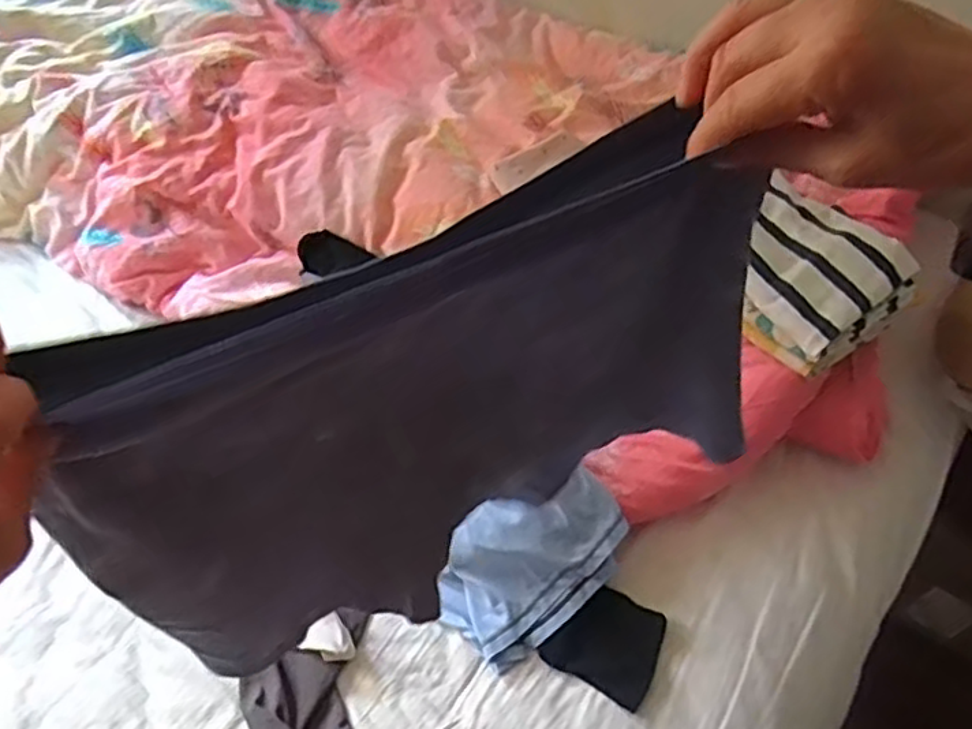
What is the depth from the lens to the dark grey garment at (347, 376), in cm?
40.2
